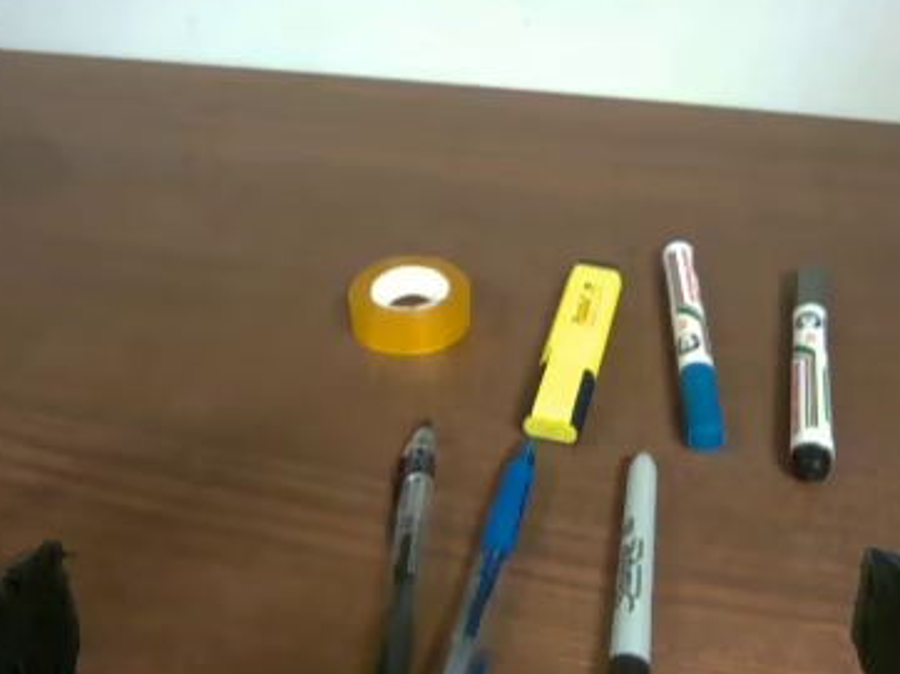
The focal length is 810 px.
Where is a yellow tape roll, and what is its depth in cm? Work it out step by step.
Location: (411, 287)
Edge pixels: (351, 305), (468, 305)
Span in the image = 468 − 351 = 117 px
Physical span ≈ 5.3 cm
Depth = focal length × physical span ÷ span in the image = 810 × 5.3 ÷ 117 = 36.7 cm
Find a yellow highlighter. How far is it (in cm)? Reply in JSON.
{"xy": [583, 329], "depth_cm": 36.2}
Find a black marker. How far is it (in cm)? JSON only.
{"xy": [637, 553], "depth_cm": 27.4}
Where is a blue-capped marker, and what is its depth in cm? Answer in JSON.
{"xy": [692, 341], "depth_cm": 35.4}
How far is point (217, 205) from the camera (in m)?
0.472
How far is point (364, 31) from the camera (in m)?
0.613
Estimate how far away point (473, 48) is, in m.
0.605
